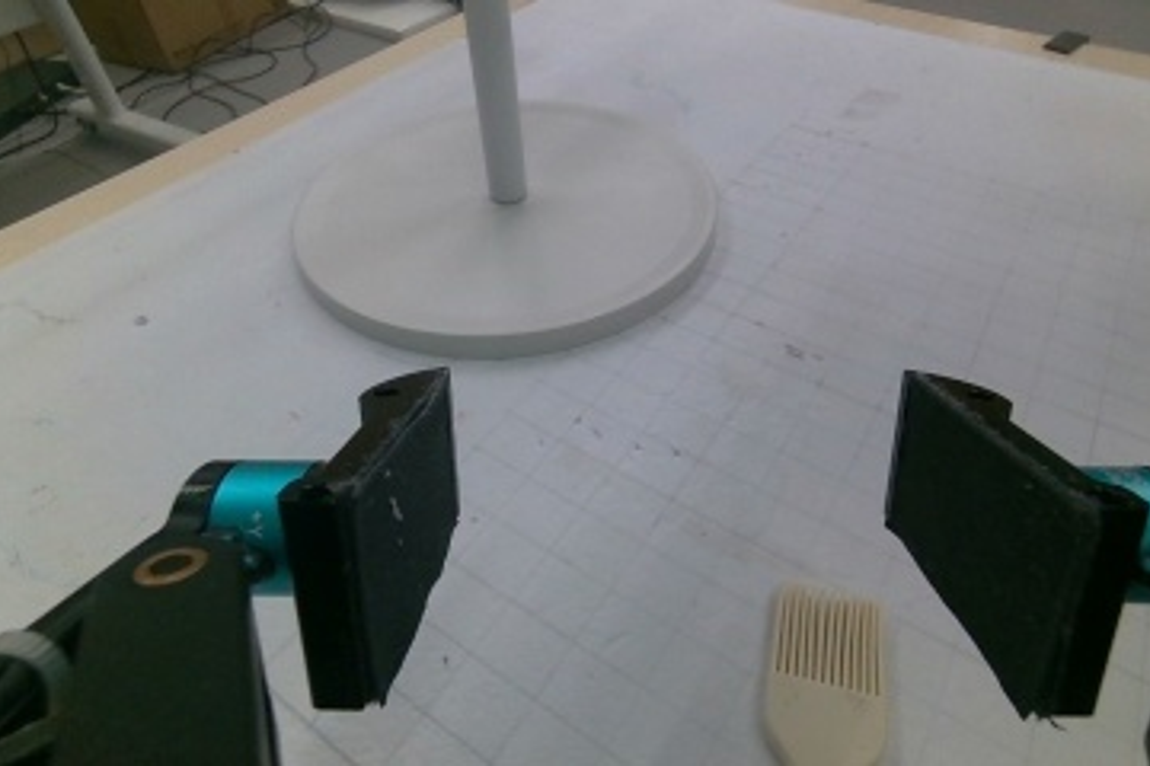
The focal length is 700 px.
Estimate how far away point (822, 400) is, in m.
0.269
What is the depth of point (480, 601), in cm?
21.3
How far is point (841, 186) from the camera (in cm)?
37.4
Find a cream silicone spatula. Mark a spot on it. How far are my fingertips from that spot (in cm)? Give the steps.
Where the fingertips would meet: at (666, 427), depth ~ 11.4 cm
Cream silicone spatula: at (825, 675), depth ~ 19.0 cm
Forward = object depth - fingertip depth = 19.0 - 11.4 = 7.6 cm
Right of the fingertips ~ 5.1 cm
Down from the fingertips ~ 7.3 cm
Distance = sqrt(forward**2 + right**2 + down**2) = sqrt(7.6**2 + 5.1**2 + 7.3**2) = 11.7 cm
